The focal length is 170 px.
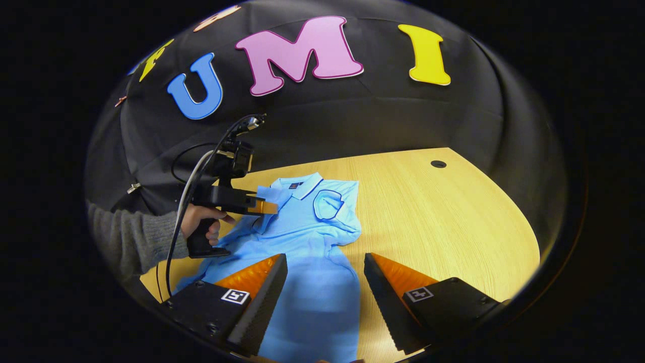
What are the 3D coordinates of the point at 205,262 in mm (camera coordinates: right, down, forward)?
(-248, 184, 235)

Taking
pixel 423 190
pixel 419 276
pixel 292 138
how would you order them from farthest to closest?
1. pixel 292 138
2. pixel 423 190
3. pixel 419 276

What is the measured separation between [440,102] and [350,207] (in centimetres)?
50.7

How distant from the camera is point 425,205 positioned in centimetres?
27.6

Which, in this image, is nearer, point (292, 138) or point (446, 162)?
point (446, 162)

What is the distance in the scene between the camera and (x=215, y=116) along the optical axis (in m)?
0.435

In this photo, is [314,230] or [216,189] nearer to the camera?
[216,189]

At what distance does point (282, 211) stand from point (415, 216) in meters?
0.301

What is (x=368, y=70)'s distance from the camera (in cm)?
33.9

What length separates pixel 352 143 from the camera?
546 millimetres

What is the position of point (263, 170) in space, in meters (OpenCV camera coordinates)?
(-0.251, -0.074, 0.647)

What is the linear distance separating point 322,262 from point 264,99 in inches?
20.06

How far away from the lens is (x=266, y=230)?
311mm

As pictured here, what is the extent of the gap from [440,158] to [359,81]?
384 millimetres

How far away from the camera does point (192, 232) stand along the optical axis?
0.167 metres

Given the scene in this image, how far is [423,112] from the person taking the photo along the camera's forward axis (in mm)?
415

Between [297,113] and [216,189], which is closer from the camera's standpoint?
[216,189]

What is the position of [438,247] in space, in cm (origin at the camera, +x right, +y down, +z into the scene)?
(17.7, 10.9, 18.6)

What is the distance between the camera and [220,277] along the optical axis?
210mm

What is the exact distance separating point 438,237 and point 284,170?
55.4cm

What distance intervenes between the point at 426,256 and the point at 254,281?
0.224 m

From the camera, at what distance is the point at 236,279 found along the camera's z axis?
8.8 cm

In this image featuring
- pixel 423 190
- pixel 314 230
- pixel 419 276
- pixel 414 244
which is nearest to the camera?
pixel 419 276
